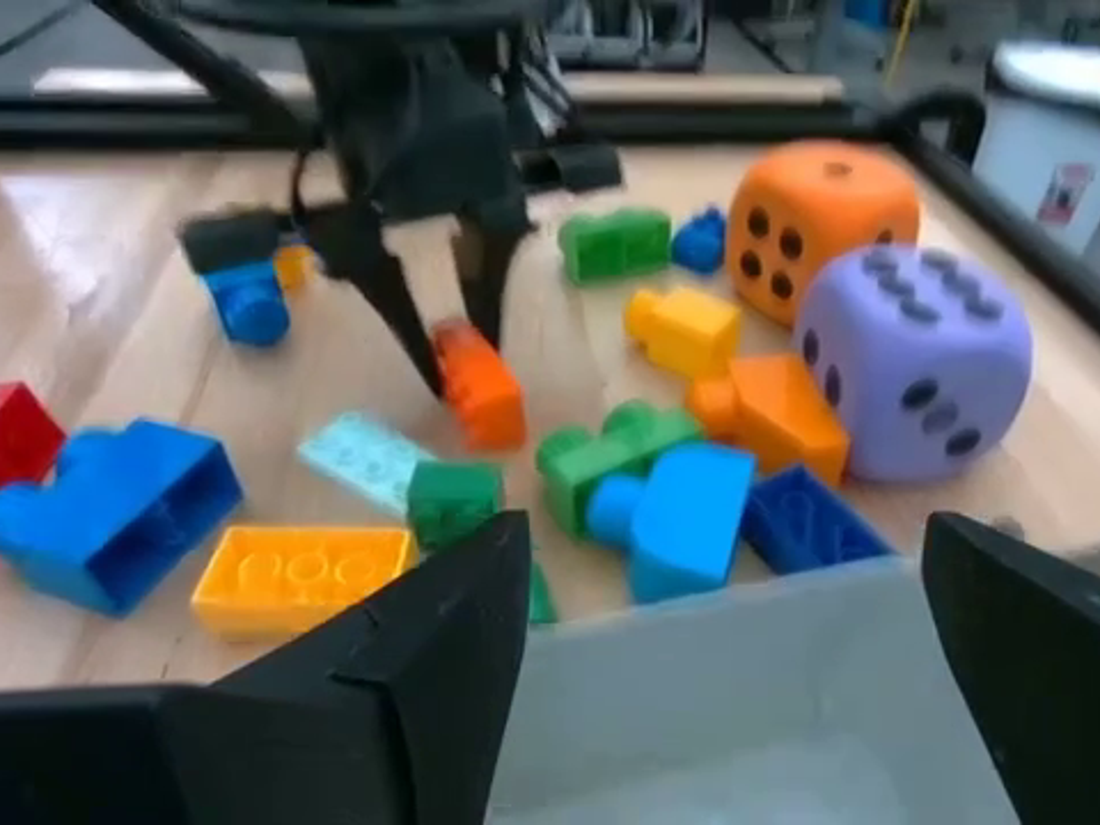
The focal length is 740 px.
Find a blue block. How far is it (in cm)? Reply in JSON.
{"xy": [95, 530], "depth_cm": 24.4}
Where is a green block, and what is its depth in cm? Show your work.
Pixel: (615, 244)
Opposite edges: (565, 253), (669, 233)
Span in pixels = sqrt((669 - 565)^2 + (253 - 233)^2) = 106 px
Actual span ≈ 6.5 cm
Depth = focal length * actual span / span in pixels = 740 * 6.5 / 106 = 45.4 cm
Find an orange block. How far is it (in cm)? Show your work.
Pixel: (482, 388)
Opposite edges: (451, 318), (506, 447)
Span in pixels = sqrt((506 - 451)^2 + (447 - 318)^2) = 140 px
Actual span ≈ 6.5 cm
Depth = focal length * actual span / span in pixels = 740 * 6.5 / 140 = 34.4 cm
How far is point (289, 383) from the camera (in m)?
0.355
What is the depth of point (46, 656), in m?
0.243
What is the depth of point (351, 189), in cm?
28.7
